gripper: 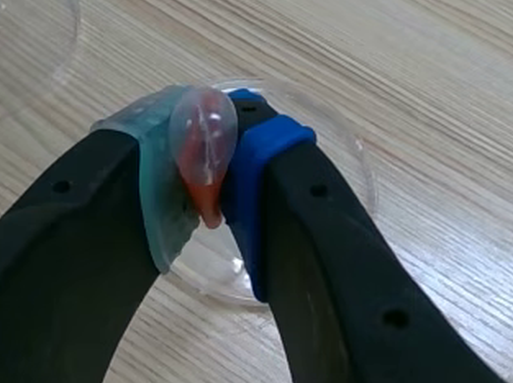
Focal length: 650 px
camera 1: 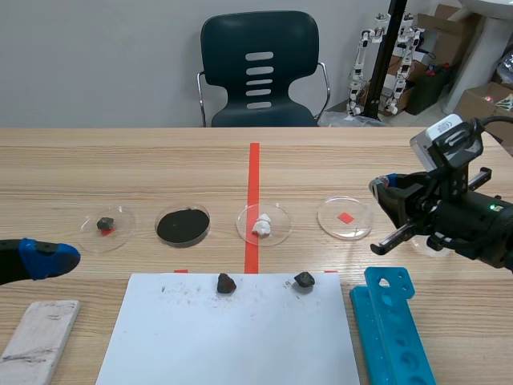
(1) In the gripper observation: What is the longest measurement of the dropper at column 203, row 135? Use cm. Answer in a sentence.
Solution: A ruler laid along the dropper at column 203, row 135 would read about 2.4 cm.
